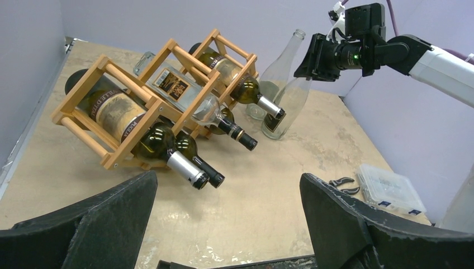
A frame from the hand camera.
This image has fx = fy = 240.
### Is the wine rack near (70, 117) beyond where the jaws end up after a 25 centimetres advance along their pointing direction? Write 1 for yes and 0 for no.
0

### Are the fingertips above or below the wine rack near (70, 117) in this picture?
Below.

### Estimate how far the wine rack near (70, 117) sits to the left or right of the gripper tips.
25.8 centimetres left.

